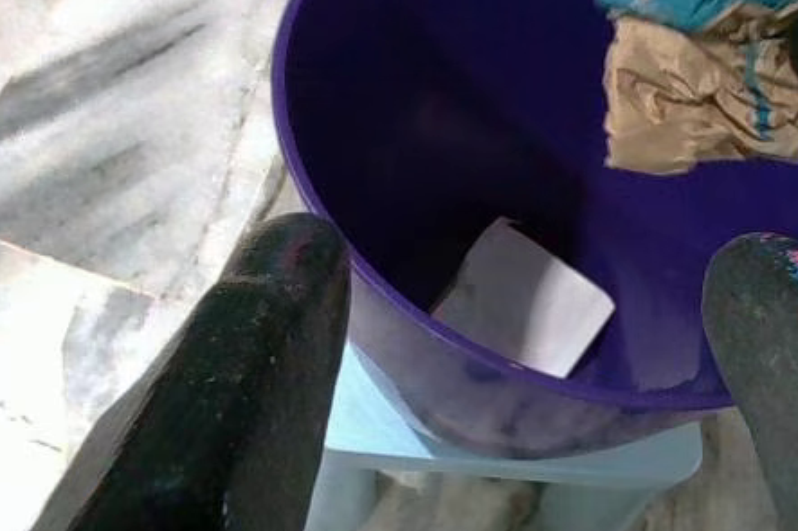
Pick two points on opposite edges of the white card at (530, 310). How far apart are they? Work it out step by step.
Actual size ≈ 11.5 cm
Edges: (464, 264), (586, 350)
Size in pixels = √((586 − 464)² + (350 − 264)²) = 149 px
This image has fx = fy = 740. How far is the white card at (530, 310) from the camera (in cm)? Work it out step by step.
Distance = focal length × actual size ÷ size in pixels = 740 × 11.5 ÷ 149 = 57.1 cm
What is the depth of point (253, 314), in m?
0.07
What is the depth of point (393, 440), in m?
0.50
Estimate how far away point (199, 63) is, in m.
1.02
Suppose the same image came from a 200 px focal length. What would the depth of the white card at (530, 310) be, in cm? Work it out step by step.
Distance = focal length × actual size ÷ size in pixels = 200 × 11.5 ÷ 149 = 15.4 cm
